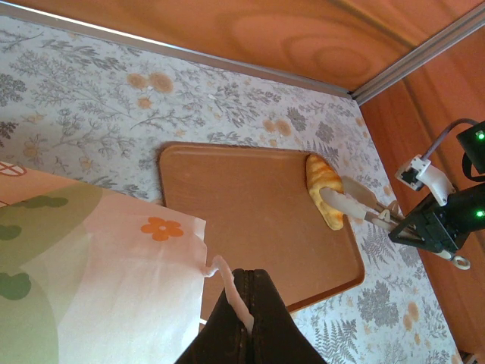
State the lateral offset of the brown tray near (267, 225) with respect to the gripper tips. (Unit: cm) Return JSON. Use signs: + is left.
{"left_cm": -3.4}
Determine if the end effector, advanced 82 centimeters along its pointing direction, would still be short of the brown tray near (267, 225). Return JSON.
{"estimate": false}
